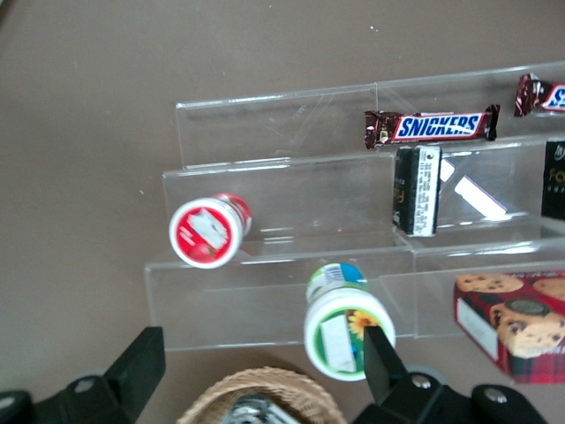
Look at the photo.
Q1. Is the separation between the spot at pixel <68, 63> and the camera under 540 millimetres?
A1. Yes.

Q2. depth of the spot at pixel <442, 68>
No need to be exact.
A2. Approximately 40 centimetres.

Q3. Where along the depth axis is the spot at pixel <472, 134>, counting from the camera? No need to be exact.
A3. Approximately 37 centimetres.

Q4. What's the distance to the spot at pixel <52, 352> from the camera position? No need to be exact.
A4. Approximately 48 centimetres.

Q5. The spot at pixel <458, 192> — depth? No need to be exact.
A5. Approximately 41 centimetres.

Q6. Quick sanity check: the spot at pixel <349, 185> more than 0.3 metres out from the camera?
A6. Yes.

